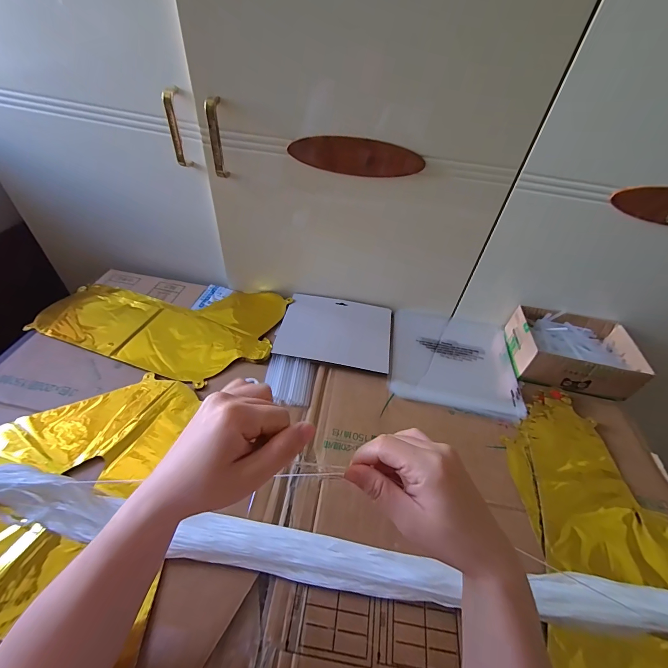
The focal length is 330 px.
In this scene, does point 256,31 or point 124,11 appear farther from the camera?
point 124,11

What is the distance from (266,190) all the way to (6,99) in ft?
1.978

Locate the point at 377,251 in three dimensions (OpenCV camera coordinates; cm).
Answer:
(9.6, -18.4, 72.5)

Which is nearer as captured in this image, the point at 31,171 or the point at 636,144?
the point at 636,144

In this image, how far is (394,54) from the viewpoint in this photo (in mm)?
620

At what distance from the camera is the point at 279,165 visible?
567mm

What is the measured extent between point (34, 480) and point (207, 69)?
55.8 cm

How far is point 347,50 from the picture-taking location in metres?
0.605

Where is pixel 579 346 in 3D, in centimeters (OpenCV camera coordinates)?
(42.7, 2.2, 56.9)

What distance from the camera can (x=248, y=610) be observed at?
1.067 ft

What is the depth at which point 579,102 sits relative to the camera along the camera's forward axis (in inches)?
21.84

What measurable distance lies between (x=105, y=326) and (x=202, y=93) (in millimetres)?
402

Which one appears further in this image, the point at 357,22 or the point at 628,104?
the point at 357,22

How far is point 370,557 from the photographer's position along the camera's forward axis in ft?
1.121

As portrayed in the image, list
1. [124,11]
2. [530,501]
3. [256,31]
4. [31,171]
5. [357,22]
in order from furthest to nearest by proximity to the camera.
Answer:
[124,11] → [31,171] → [357,22] → [256,31] → [530,501]

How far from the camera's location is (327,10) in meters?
0.557

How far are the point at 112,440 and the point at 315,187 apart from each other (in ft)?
1.802

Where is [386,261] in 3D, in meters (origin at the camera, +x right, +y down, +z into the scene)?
(0.116, -0.163, 0.729)

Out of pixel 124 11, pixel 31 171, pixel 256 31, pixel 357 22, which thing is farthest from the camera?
pixel 124 11

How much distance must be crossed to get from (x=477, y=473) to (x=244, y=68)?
0.693 meters

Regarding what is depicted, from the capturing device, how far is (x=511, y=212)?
0.628m

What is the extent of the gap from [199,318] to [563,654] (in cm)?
64.0

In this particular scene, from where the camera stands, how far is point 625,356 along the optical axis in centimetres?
56.0
